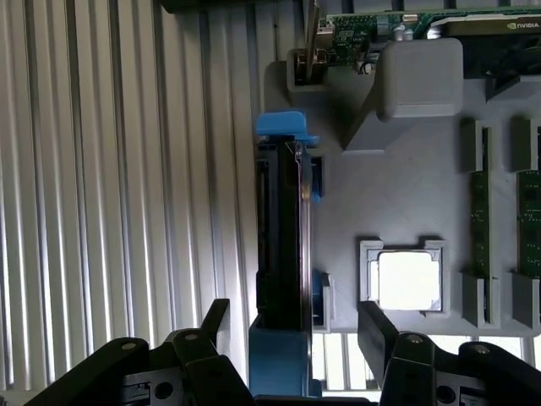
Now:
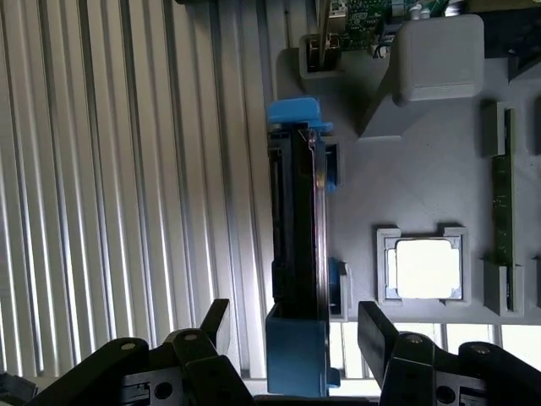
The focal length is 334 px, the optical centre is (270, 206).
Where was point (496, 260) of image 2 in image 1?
[474, 272]
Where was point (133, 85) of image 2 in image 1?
[119, 91]
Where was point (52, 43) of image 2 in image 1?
[37, 45]
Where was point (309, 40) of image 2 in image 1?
[297, 54]
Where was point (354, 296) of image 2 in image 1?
[337, 307]
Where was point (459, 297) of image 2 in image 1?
[439, 309]
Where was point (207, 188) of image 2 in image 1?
[192, 196]
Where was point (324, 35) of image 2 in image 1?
[311, 50]
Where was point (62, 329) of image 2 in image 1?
[36, 338]
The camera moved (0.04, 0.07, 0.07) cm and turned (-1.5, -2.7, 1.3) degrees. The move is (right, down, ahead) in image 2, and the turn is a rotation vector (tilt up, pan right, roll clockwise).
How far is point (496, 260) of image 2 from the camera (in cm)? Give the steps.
Match in image 1: (474, 272)
Lens distortion: small
With the camera's turn undone = (474, 272) rotated by (1.5, 2.7, -1.3) degrees = (497, 260)
Shift in x = 497 - 496 = 1 px, too small to triangulate
Depth ~ 23.7 cm
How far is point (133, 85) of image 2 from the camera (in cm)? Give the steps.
Match in image 1: (119, 91)
Lens distortion: small
With the camera's turn undone = (119, 91) rotated by (1.5, 2.7, -1.3) degrees = (134, 87)
Shift in y = 87 - 85 = 2 px, too small to triangulate
Depth ~ 28.9 cm
